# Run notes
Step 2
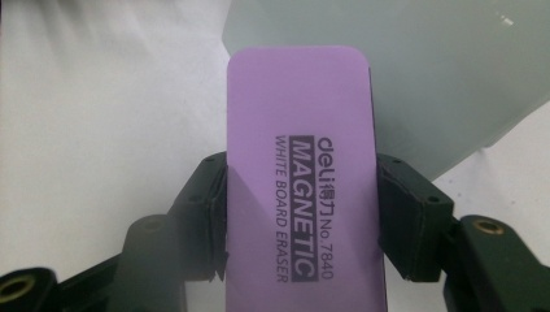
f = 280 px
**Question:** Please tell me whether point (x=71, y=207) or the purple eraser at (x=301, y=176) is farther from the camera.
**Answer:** point (x=71, y=207)

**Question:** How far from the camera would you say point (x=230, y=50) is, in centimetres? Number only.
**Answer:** 25.7

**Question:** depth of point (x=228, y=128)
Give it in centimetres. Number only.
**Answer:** 9.1

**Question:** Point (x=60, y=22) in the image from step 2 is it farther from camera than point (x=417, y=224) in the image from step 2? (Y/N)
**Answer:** Y

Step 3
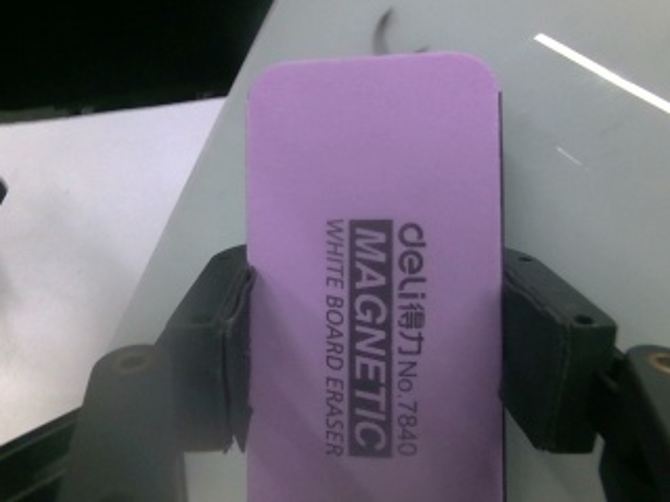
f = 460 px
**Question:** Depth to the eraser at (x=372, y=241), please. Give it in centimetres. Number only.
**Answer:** 8.7

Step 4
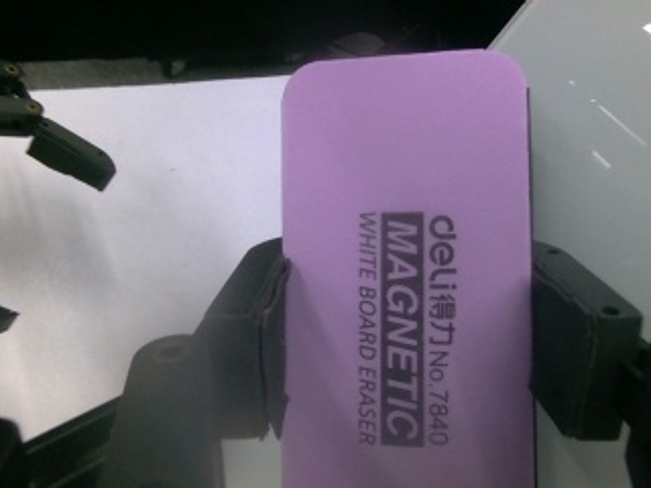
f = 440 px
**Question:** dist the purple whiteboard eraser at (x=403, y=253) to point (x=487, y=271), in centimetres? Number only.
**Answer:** 1.6

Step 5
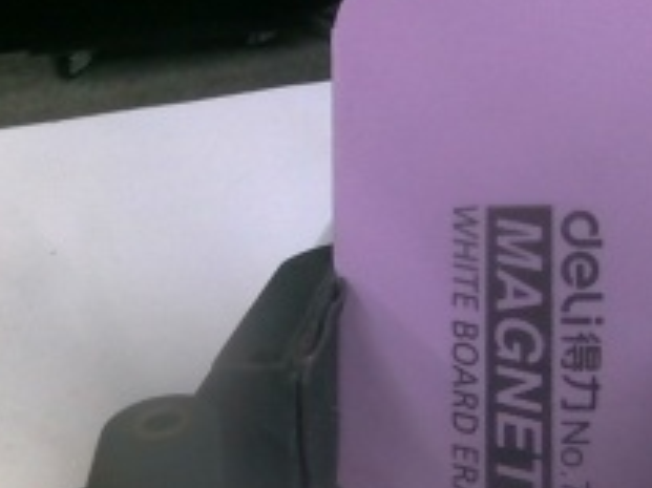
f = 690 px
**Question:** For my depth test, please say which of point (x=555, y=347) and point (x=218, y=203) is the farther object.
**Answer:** point (x=218, y=203)

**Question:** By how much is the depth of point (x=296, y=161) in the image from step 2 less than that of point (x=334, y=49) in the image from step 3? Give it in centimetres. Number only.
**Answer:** 5.1

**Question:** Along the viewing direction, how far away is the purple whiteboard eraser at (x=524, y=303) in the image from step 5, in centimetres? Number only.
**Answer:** 8.4

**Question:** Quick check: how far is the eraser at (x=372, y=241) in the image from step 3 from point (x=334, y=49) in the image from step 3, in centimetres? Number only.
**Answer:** 7.9

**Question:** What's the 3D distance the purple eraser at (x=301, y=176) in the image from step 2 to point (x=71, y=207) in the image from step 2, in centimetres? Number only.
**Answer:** 17.0

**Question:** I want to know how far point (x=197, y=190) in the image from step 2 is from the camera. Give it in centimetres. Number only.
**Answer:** 7.6

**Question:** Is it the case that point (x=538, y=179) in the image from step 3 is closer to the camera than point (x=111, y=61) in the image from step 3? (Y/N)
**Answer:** Y

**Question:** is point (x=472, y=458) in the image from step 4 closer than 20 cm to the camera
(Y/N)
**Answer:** Y

